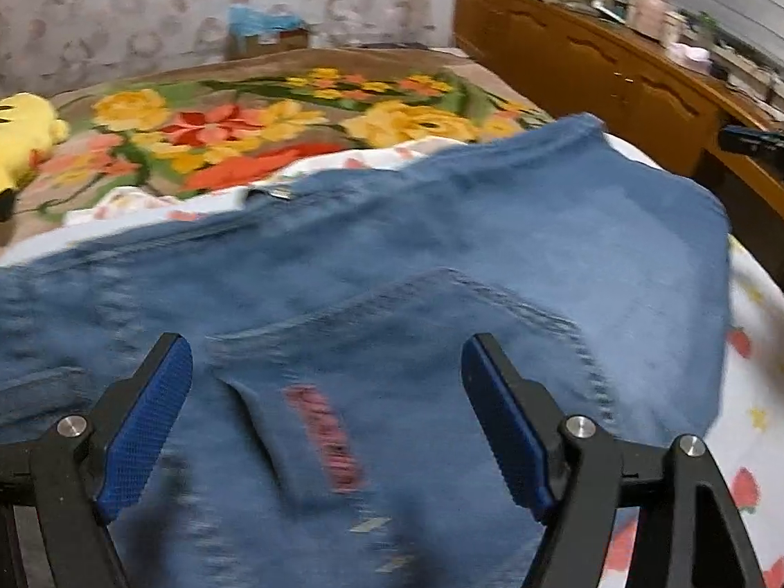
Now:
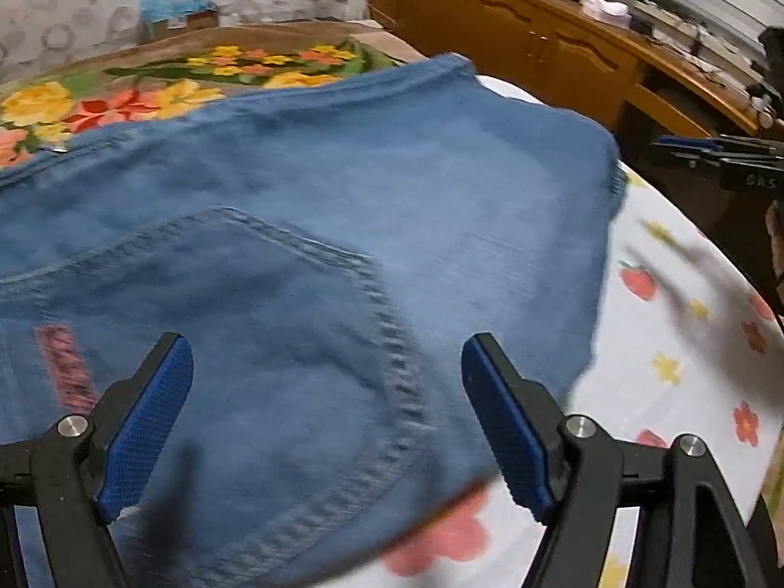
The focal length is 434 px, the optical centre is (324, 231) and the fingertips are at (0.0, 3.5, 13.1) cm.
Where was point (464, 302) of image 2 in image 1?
[642, 362]
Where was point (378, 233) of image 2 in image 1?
[569, 298]
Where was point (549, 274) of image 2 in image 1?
[697, 339]
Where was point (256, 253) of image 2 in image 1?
[483, 315]
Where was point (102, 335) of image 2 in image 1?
[345, 392]
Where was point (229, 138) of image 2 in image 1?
[440, 198]
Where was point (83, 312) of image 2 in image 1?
[323, 369]
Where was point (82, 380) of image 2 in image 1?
[342, 441]
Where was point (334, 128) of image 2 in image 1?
[510, 188]
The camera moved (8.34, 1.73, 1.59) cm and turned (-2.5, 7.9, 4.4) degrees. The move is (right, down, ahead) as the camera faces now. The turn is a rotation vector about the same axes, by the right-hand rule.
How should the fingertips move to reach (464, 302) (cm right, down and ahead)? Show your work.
Match in image 1: (642, 362)
Lens distortion: too large to triangulate
Depth by eye ≈ 18.4 cm
Right of the camera ≈ 6.2 cm
Down from the camera ≈ 3.1 cm
Offset = (right, down, depth) - fingertips = (6.2, 3.1, 18.4) - (0.0, 3.5, 13.1) = (6.2, -0.4, 5.3) cm
Between the fingers? no
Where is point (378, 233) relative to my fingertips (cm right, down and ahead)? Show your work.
Match in image 1: (569, 298)
Lens distortion: too large to triangulate
Depth by eye ≈ 20.7 cm
Right of the camera = (x - centre x) * depth / focal length = (378 - 324) * 20.7 / 434 = 2.6 cm
Down from the camera = (y - centre y) * depth / focal length = (233 - 231) * 20.7 / 434 = 0.1 cm
Offset = (right, down, depth) - fingertips = (2.6, 0.1, 20.7) - (0.0, 3.5, 13.1) = (2.6, -3.4, 7.6) cm
Between the fingers? no
